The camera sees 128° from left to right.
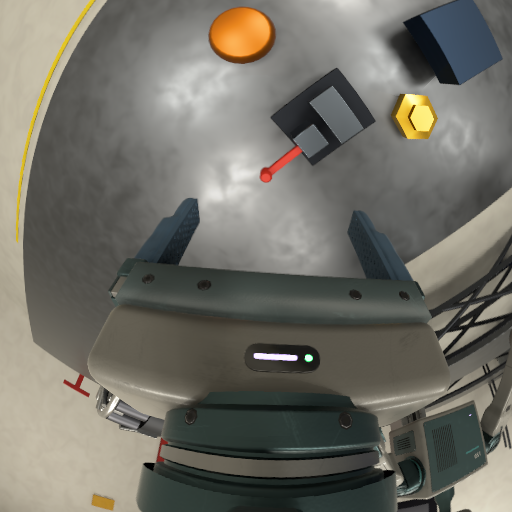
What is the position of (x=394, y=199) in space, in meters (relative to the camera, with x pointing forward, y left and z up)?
(0.427, -0.301, 0.123)

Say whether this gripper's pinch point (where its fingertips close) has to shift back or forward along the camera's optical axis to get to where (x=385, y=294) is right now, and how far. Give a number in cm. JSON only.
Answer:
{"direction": "back", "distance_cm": 8.9}

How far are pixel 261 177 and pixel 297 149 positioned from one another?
6.3 centimetres

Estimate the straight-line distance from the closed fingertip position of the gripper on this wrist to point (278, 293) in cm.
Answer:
9.8

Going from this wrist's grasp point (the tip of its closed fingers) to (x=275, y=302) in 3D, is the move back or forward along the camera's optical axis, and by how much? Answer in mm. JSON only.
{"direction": "back", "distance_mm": 92}

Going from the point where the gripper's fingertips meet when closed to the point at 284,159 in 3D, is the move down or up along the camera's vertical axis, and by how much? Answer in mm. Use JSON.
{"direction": "up", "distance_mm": 102}

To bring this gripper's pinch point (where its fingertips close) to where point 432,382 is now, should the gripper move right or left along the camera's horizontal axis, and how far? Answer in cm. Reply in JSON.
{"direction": "right", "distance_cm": 3.6}

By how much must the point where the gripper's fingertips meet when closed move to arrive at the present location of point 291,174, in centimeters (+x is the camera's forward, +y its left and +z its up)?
(25.9, -5.4, 12.7)

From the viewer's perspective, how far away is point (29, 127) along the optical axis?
1.016 m

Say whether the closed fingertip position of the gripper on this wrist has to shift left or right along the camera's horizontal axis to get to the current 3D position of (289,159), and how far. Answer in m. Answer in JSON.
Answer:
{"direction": "right", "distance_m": 0.032}

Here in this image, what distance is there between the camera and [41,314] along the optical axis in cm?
97.3

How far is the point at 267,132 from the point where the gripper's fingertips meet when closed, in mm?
285

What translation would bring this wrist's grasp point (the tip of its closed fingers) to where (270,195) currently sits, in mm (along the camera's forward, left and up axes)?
(291, -15, 92)

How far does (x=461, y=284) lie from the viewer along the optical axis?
1.765 m

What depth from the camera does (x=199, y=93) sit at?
0.329 meters

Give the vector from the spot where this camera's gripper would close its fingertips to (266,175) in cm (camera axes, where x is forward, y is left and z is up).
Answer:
(14.2, 0.0, 8.1)

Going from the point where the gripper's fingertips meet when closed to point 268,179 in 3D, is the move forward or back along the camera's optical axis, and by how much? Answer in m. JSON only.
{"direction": "forward", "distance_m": 0.145}

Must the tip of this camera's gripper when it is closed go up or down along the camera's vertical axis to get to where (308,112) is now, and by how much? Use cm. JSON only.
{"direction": "up", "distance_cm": 19.5}
